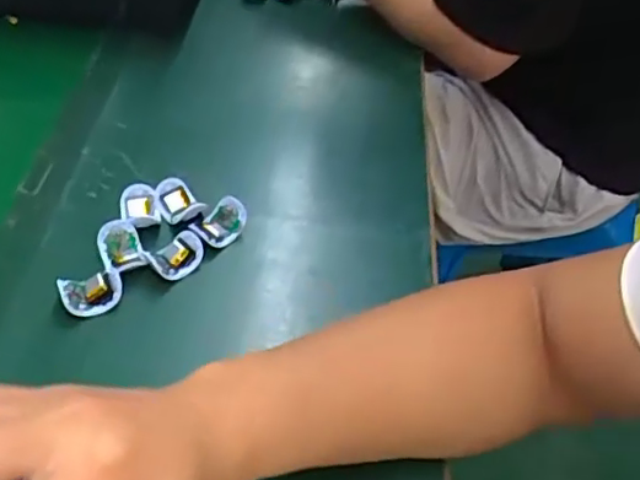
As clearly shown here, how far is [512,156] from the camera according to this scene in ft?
2.760

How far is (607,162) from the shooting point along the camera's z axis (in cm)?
88.1

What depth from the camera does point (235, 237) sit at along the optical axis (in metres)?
0.533

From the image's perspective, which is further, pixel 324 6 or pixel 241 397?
pixel 324 6

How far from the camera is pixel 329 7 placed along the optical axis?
80.8cm

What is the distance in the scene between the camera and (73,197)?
1.787 ft

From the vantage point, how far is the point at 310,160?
0.609 meters

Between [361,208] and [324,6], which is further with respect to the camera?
[324,6]

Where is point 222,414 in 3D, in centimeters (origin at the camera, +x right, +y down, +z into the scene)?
(-4.7, 8.4, 33.4)

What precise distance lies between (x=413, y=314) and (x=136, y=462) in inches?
7.91

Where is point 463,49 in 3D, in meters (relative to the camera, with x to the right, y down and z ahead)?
(0.137, -0.185, 0.697)

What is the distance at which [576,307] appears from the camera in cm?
42.1

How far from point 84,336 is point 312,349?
169mm

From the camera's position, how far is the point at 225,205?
0.541 meters

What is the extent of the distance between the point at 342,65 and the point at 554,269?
0.378m

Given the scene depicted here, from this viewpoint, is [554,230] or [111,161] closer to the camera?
[111,161]

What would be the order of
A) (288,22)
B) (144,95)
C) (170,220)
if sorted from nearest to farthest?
(170,220) < (144,95) < (288,22)

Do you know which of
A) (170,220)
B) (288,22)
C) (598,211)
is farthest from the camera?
(598,211)

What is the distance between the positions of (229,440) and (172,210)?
26.0 centimetres

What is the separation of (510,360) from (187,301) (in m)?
0.215

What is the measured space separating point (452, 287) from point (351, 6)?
475 mm

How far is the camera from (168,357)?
18.48 inches

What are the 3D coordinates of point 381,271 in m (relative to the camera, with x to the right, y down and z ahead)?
(0.044, 0.024, 0.532)
